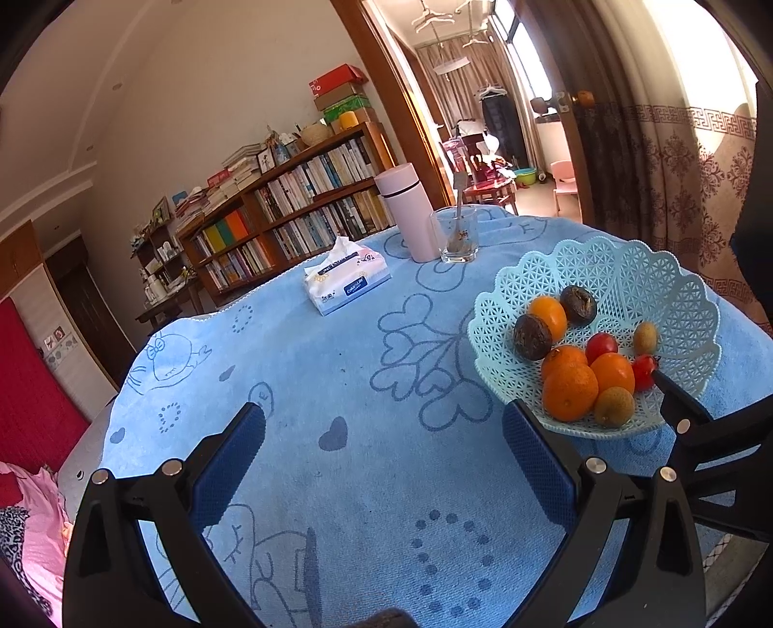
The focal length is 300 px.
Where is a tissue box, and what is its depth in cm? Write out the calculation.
Position in the image: (346, 283)
Edge pixels: (306, 291), (374, 250)
Span in pixels = √((374 − 306)² + (291 − 250)²) = 79 px
Physical span ≈ 12.5 cm
Distance from the camera = focal length × physical span ÷ span in pixels = 300 × 12.5 ÷ 79 = 47.5 cm
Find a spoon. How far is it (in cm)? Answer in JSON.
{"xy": [454, 237], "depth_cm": 42.1}
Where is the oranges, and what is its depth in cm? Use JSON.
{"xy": [570, 392], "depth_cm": 15.2}
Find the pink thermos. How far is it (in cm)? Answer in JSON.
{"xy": [404, 218], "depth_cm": 44.3}
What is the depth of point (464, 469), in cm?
18.5
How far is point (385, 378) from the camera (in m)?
0.293
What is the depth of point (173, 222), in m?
2.016
